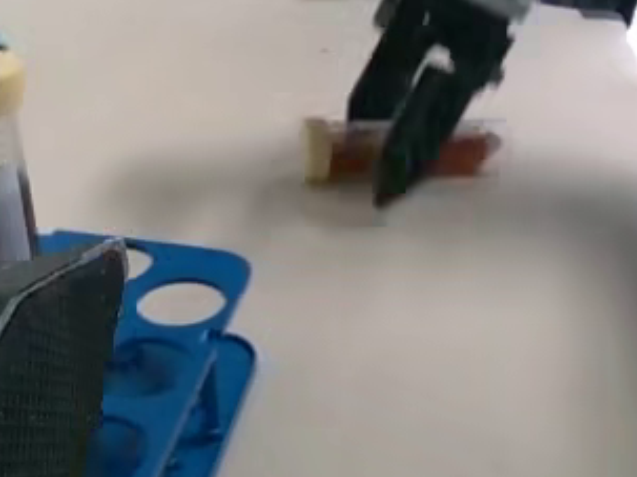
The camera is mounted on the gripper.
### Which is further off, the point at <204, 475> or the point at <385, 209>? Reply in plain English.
Comparing the point at <204, 475> with the point at <385, 209>, the object at greater depth is the point at <385, 209>.

